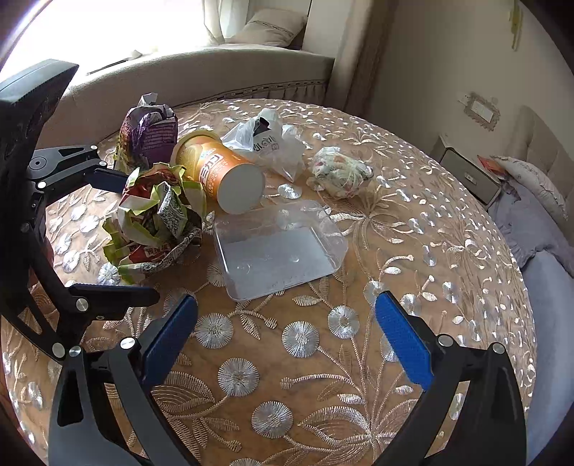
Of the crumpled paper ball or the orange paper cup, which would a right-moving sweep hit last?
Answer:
The crumpled paper ball
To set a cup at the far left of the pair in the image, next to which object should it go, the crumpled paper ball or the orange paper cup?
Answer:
The orange paper cup
